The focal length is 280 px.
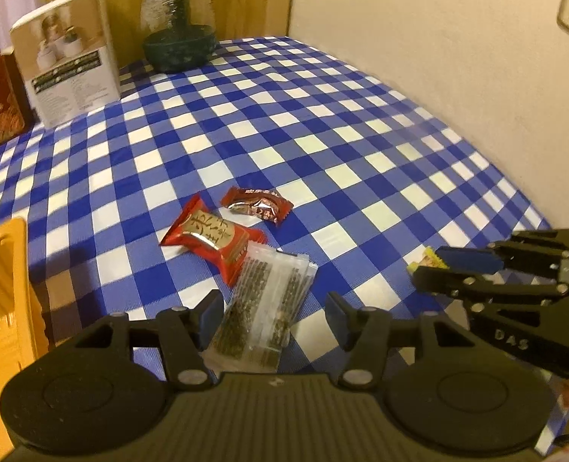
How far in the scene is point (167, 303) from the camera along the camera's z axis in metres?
0.178

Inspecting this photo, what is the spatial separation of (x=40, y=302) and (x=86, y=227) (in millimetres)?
80

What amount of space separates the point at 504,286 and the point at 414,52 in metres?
0.400

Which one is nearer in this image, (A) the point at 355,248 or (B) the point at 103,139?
(A) the point at 355,248

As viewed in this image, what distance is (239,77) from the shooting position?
38.5 centimetres

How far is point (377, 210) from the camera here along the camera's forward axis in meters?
0.245

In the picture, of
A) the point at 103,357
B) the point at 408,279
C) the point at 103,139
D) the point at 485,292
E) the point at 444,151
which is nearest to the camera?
the point at 103,357

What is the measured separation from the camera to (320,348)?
169mm

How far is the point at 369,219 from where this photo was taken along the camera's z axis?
23.9cm

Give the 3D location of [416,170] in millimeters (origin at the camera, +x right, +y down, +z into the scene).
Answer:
(149, -68, 289)

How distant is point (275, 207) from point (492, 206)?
0.853 ft

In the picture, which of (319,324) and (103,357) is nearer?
(103,357)

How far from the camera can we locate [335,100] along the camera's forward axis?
1.195 ft

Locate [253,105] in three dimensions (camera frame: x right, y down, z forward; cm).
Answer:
(-3.9, -15.9, 33.2)

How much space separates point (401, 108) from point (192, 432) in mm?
448

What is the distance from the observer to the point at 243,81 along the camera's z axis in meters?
0.378

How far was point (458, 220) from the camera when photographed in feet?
0.819
